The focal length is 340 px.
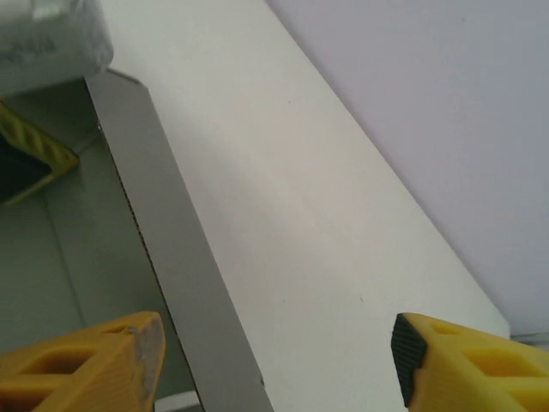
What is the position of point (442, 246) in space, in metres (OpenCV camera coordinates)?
(0.268, 0.066, 0.538)

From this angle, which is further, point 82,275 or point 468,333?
point 82,275

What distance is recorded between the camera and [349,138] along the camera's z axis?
47.3cm

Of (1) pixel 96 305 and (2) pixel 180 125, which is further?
(2) pixel 180 125

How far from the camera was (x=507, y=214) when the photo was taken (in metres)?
0.48

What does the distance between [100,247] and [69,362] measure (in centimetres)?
15.0

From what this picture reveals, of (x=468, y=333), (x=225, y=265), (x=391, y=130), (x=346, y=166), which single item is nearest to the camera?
(x=468, y=333)

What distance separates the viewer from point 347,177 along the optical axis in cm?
43.1

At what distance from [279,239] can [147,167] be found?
0.620 ft

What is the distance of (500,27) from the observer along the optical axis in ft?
1.16

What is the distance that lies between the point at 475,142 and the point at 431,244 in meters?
0.16

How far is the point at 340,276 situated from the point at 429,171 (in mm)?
256

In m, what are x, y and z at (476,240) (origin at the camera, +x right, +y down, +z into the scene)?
(0.320, 0.056, 0.532)

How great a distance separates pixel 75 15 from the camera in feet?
0.33

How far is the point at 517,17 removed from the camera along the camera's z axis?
34.3 centimetres

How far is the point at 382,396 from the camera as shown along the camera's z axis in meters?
0.32

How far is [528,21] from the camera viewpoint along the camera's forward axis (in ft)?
1.12

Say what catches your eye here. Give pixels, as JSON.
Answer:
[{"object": "paper box", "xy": [163, 223]}]
